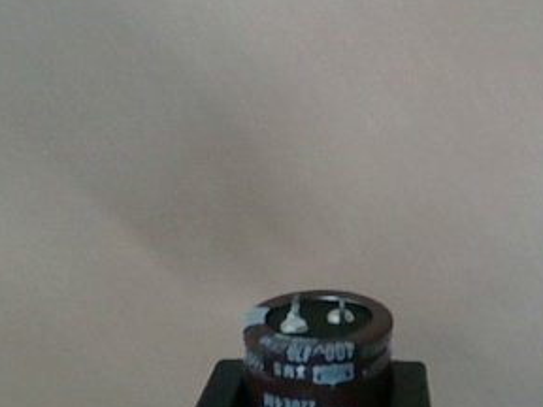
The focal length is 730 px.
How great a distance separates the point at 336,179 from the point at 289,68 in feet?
0.123

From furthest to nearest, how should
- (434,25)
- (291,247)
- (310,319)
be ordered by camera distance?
(291,247)
(434,25)
(310,319)

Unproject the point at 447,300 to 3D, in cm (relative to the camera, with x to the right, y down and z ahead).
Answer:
(5.7, 3.1, 23.2)

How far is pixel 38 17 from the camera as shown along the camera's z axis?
0.755ft

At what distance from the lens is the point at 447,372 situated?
23.7 cm

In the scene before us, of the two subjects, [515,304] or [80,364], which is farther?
[80,364]

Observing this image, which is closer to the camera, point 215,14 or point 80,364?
point 215,14

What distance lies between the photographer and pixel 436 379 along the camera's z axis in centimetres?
23.8

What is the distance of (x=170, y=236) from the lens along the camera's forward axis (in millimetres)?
240

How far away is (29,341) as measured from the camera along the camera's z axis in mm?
254

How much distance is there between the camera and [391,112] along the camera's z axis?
22.2 cm

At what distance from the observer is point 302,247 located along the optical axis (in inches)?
9.24

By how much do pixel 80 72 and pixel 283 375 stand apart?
134 mm

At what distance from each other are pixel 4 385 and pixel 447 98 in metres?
0.173

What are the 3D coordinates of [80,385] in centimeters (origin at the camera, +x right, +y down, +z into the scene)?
(-6.2, 5.9, 25.5)

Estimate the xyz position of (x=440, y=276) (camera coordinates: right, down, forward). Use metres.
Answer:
(0.054, 0.023, 0.231)

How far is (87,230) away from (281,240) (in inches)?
2.44

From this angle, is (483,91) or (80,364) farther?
(80,364)

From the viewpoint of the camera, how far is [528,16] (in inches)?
8.27

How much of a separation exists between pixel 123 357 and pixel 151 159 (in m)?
0.067

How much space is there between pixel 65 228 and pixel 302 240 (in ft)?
0.249

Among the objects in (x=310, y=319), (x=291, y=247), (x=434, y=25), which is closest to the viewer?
(x=310, y=319)

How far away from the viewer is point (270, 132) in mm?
228
